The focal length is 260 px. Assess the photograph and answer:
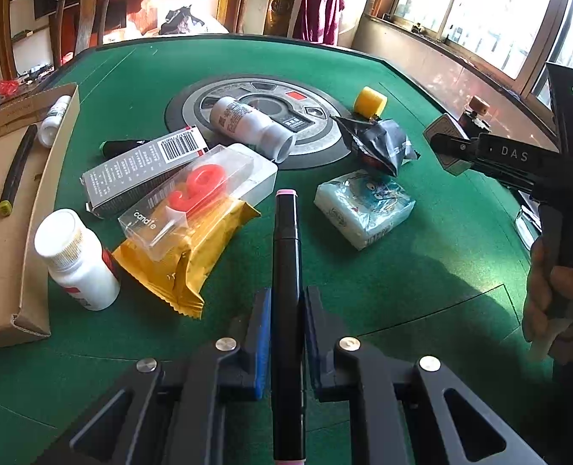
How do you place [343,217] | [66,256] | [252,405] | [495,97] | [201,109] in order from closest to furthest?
[66,256]
[252,405]
[343,217]
[201,109]
[495,97]

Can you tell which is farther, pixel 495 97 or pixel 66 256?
pixel 495 97

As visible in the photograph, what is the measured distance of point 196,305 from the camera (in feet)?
0.40

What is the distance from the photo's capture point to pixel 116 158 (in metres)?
0.15

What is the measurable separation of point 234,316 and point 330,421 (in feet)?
0.26

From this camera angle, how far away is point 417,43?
3.830ft

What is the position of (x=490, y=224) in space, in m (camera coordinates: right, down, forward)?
(0.245, -0.008, 0.245)

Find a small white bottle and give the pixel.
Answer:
(55,118)

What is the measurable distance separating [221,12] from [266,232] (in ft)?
7.19

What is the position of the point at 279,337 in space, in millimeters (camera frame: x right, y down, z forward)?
(-3, 45, 107)

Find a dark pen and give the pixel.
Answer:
(17,169)

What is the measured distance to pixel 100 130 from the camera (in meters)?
0.22

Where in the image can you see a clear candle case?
(199,199)

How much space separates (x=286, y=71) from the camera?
382 mm

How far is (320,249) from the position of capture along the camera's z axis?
0.18m

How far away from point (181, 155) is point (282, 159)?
0.294ft

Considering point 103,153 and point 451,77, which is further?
point 451,77

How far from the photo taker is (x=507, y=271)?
20.4 cm

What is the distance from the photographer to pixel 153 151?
0.16 metres

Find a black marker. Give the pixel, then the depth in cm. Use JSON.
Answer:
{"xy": [287, 280], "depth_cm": 12.1}

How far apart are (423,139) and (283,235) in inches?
12.31
